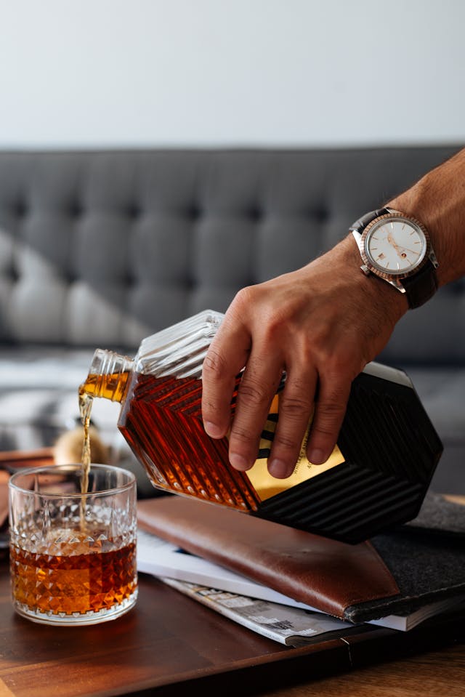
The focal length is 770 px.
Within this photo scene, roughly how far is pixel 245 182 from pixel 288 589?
1.97 metres

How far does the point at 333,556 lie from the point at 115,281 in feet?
6.48

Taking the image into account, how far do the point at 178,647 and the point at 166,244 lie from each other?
6.61 feet

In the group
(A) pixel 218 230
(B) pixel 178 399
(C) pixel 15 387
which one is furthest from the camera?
(A) pixel 218 230

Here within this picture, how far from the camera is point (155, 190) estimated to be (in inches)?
98.3

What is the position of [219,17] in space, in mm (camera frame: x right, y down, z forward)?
(-45, -1162, 2691)

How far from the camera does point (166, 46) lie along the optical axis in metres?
2.76

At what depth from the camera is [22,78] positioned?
9.55 feet

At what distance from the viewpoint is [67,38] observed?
2.85m

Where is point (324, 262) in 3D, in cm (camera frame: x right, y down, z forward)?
(8, -7, 64)

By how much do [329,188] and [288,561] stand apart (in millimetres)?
1880

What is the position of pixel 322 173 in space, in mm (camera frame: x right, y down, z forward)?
(277, -540, 2367)

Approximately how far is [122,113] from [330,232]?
3.27ft

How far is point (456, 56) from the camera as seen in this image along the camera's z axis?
8.34 ft

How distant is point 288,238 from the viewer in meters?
2.37

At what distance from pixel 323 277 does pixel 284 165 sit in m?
1.86

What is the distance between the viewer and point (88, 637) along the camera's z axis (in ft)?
1.81

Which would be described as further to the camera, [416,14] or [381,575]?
[416,14]

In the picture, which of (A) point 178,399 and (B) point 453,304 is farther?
(B) point 453,304

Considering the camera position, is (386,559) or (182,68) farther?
(182,68)

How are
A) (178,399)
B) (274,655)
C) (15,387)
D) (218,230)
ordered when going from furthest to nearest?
1. (218,230)
2. (15,387)
3. (178,399)
4. (274,655)

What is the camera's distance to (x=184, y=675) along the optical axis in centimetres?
49

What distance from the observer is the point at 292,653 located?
515mm
